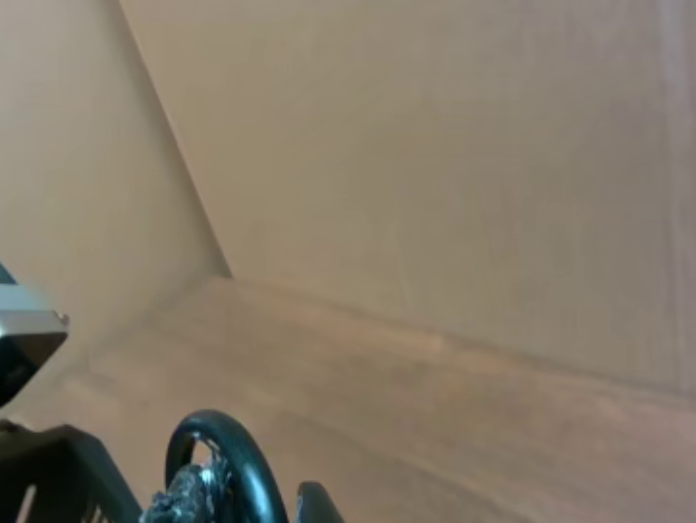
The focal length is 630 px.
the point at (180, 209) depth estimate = 1021 mm
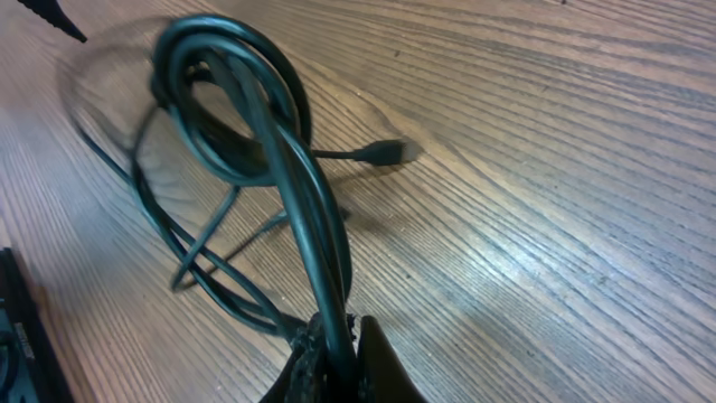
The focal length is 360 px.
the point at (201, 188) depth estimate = 327 mm
